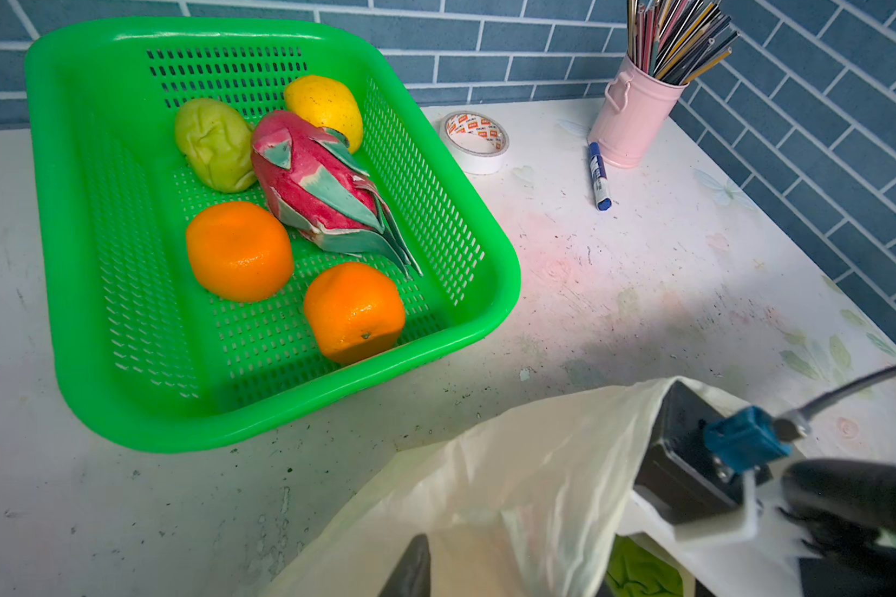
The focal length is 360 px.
Must the jaws be moved left so they line up with the green fruit at <213, 131>? (Y/N)
Y

Identify whether the green basket at <184, 370> is left or right of the gripper in the image.
left

The green fruit at <213, 131>: does the gripper go up or down in its camera picture to point straight at it?
up

Where do I need to move, side to side and up and down, to be pointing at the orange at <239, 244>? I need it in centimetres. Digits only. Count left and down as positive.
[+18.9, -2.3]

What's the approach-axis offset to the green basket at <184, 370> from the fingertips? I need it in centimetres. Digits only.
16.2

Along the approach direction, how far must the gripper still advance to reach the orange at <239, 244>? I need it in centimetres. Digits only.
22.0

